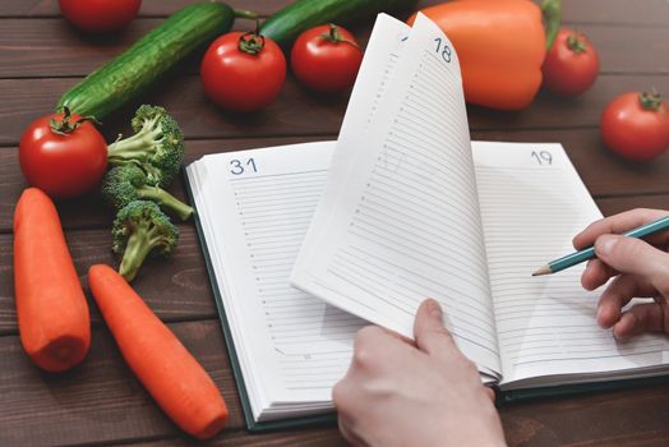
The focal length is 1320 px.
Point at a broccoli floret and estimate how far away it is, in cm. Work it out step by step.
Pixel: (139, 190)
Opposite edges: (105, 178), (192, 211)
Apparent span = √((192 - 105)² + (211 - 178)²) = 93 px
True span ≈ 6.7 cm
Depth = focal length × true span / apparent span = 1320 × 6.7 / 93 = 95.1 cm
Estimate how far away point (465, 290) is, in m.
0.90
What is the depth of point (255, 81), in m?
1.07
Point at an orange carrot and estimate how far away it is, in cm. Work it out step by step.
Pixel: (47, 287)
Opposite edges: (30, 188), (61, 371)
Apparent span = √((61 - 30)² + (371 - 188)²) = 186 px
True span ≈ 11.9 cm
Depth = focal length × true span / apparent span = 1320 × 11.9 / 186 = 84.5 cm
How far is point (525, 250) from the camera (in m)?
0.99
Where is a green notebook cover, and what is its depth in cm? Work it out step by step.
Pixel: (234, 355)
Opposite edges: (183, 171), (285, 429)
Apparent span = √((285 - 183)² + (429 - 171)²) = 277 px
True span ≈ 17.9 cm
Depth = focal length × true span / apparent span = 1320 × 17.9 / 277 = 85.3 cm
